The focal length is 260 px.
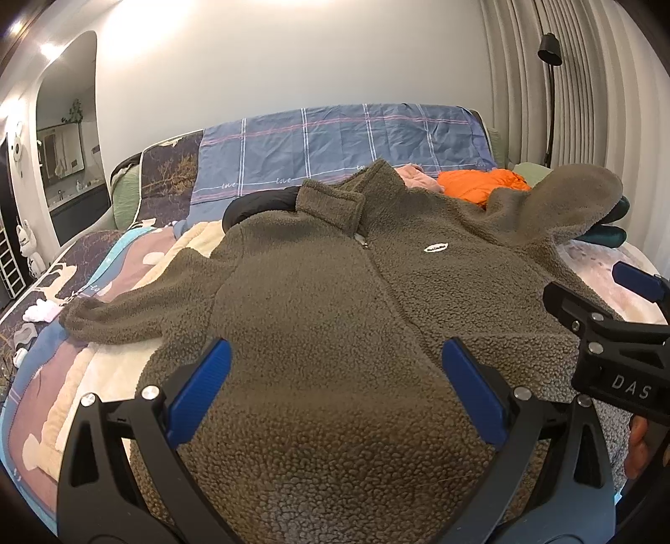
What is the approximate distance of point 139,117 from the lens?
1032 millimetres

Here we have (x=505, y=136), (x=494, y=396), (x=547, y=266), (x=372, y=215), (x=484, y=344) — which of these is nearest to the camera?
(x=494, y=396)

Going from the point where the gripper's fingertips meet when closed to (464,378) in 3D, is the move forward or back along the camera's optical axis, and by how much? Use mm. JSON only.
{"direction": "back", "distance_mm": 46}

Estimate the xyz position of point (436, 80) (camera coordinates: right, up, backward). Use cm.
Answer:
(59.5, 107.3, -111.5)

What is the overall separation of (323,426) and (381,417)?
3.7 cm

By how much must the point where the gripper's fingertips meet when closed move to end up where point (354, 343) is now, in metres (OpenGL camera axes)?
(0.021, -0.036, -0.103)

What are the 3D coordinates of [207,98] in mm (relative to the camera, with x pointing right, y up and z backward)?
(-669, 903, -1059)

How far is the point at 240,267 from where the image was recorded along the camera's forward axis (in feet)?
1.213

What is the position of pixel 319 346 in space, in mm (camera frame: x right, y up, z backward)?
(-12, -74, -235)

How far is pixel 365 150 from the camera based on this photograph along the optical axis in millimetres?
1087

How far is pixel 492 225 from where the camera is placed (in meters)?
0.367

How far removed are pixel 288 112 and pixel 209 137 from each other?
41.0cm

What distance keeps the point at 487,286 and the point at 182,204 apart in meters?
1.204

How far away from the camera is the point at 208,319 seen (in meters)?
0.272

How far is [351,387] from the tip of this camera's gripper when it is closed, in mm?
81

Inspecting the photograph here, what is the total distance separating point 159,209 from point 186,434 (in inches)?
51.47

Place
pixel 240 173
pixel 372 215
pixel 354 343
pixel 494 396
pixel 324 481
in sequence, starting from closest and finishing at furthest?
pixel 494 396 < pixel 324 481 < pixel 354 343 < pixel 372 215 < pixel 240 173

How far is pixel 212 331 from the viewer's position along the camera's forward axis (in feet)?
0.837

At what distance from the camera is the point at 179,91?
101.2 centimetres

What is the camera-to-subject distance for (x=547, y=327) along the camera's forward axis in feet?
0.632

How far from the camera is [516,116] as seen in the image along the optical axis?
107.6 centimetres

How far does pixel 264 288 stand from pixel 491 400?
296mm

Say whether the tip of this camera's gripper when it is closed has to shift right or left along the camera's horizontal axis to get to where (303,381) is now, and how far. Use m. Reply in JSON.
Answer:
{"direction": "left", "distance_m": 0.024}

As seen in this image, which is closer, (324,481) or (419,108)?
(324,481)

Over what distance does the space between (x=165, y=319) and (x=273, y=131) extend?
106.8 cm

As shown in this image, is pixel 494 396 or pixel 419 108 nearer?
pixel 494 396
